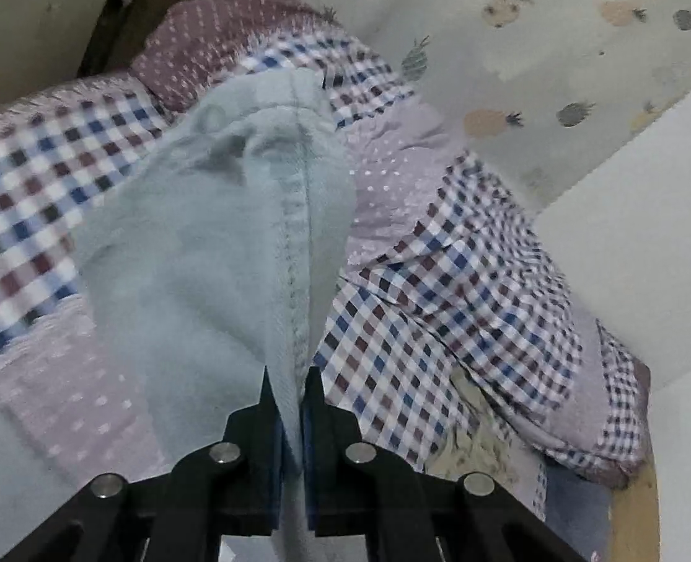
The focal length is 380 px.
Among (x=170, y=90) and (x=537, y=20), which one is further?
(x=537, y=20)

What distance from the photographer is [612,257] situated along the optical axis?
1077 mm

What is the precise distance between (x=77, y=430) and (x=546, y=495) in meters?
1.32

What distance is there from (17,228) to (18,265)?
0.164ft

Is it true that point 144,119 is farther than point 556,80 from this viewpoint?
No

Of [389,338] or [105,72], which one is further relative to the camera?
[105,72]

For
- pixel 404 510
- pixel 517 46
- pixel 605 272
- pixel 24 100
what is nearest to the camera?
pixel 404 510

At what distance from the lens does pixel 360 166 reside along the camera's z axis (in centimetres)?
68.2

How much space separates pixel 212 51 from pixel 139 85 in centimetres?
15.0

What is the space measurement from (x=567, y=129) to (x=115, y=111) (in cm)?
115.5

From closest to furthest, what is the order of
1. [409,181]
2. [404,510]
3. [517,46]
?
[404,510], [409,181], [517,46]

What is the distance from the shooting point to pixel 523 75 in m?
0.90

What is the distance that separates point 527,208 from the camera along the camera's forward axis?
3.671 feet

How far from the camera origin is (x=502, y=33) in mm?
850

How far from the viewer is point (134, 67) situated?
0.56 meters

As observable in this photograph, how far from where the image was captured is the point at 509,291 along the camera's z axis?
0.80 meters

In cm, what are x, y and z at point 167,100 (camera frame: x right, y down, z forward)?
(-30.4, -32.2, 56.4)

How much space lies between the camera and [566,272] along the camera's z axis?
1.17 metres

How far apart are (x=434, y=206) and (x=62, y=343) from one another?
650mm

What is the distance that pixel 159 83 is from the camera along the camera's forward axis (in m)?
0.56

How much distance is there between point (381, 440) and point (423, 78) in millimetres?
968

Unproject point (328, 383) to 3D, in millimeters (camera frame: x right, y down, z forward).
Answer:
(-23, 155, 561)

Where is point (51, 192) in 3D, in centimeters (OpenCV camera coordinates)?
(-37.0, -11.5, 36.8)
